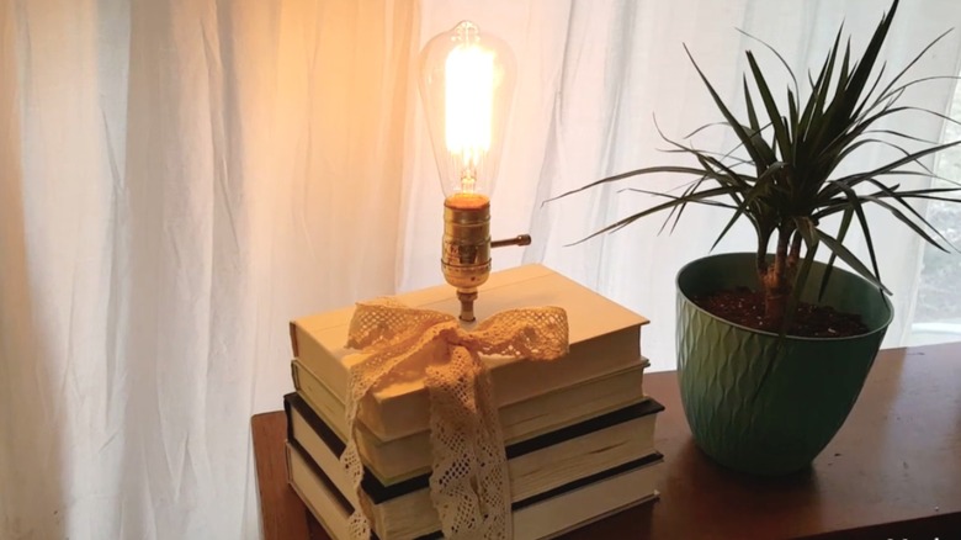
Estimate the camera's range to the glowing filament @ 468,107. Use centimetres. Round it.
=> 90 cm
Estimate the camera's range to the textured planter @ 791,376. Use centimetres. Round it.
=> 88 cm
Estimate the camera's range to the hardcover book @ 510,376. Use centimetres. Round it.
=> 84 cm
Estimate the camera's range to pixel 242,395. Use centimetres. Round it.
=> 110 cm
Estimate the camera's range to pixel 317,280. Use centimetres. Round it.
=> 109 cm
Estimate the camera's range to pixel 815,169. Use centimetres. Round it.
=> 88 cm
